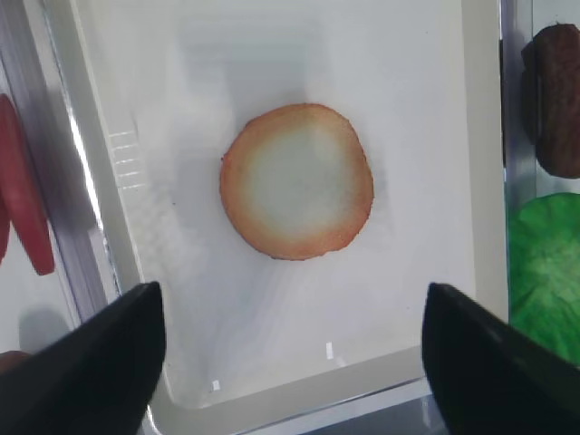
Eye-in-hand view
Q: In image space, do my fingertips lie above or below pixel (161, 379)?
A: In the photo, the fingertips are above pixel (161, 379).
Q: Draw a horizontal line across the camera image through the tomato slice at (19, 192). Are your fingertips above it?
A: No.
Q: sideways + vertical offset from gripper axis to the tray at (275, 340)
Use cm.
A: You'd move 1 centimetre left and 13 centimetres down.
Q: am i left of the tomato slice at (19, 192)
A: no
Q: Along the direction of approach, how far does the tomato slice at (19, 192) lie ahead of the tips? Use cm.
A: Approximately 7 centimetres.
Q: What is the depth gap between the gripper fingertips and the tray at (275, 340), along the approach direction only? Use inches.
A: 6 inches forward.
